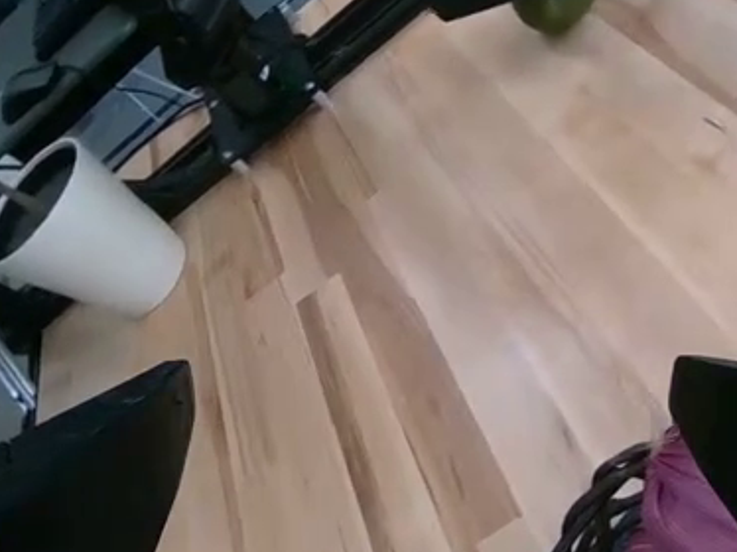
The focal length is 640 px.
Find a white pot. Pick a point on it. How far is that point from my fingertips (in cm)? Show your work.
Where the fingertips would meet: pixel (439, 382), depth ~ 10.9 cm
White pot: pixel (81, 233), depth ~ 52.5 cm
Forward = object depth - fingertip depth = 52.5 - 10.9 = 41.6 cm
Right of the fingertips ~ -25.6 cm
Down from the fingertips ~ -5.2 cm
Total distance = sqrt(forward**2 + right**2 + down**2) = sqrt(41.6**2 + (-25.6)**2 + (-5.2)**2) = 49.1 cm
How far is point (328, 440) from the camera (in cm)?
41.7
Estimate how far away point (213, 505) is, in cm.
44.4
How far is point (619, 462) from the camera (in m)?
0.203
